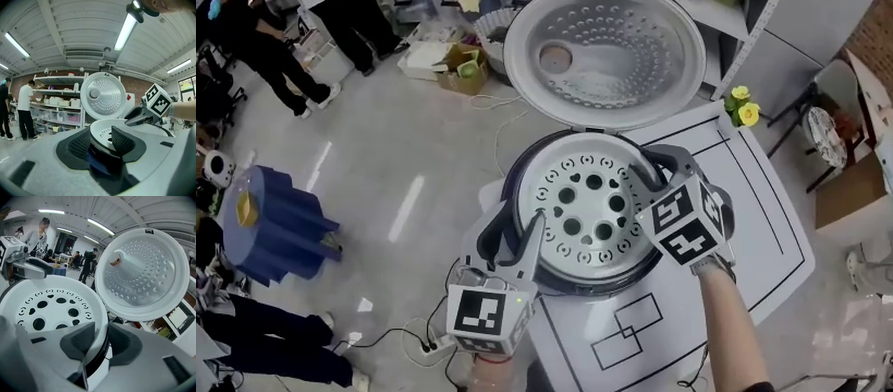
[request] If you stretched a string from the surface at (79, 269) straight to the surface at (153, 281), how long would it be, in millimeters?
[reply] around 4398 mm
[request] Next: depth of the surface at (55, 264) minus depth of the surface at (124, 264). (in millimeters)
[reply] around 933 mm
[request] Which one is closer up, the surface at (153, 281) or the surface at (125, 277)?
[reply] the surface at (153, 281)
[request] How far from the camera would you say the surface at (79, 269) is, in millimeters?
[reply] around 3863 mm
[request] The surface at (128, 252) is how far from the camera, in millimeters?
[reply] around 133 mm
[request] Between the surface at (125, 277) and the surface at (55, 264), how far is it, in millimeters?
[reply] around 1542 mm
